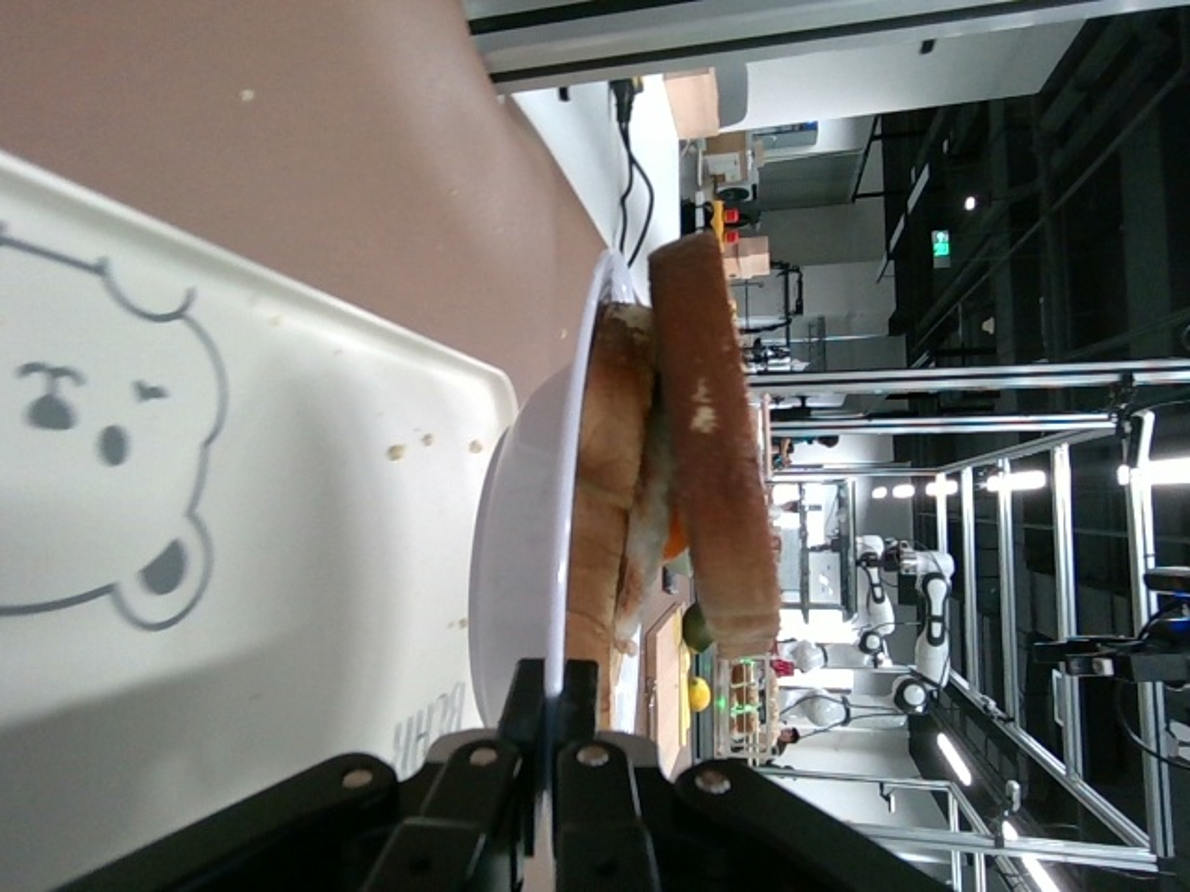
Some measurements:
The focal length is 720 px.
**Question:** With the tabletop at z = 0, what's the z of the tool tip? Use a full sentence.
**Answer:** The fingertips are 0.120m off the tabletop.

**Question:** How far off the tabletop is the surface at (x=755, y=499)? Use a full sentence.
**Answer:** The surface at (x=755, y=499) is 0.167m above the tabletop.

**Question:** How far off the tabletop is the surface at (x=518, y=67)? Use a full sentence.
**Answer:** Relative to the tabletop, the height of the surface at (x=518, y=67) is 0.036m.

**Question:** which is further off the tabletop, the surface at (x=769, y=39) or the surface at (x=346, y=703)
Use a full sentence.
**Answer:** Of the surface at (x=769, y=39) and the surface at (x=346, y=703), the surface at (x=769, y=39) is higher.

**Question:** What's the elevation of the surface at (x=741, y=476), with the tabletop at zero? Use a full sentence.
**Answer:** Relative to the tabletop, the height of the surface at (x=741, y=476) is 0.164m.

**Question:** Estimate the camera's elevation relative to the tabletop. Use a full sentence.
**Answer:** The lens's height over the tabletop is 0.171m.

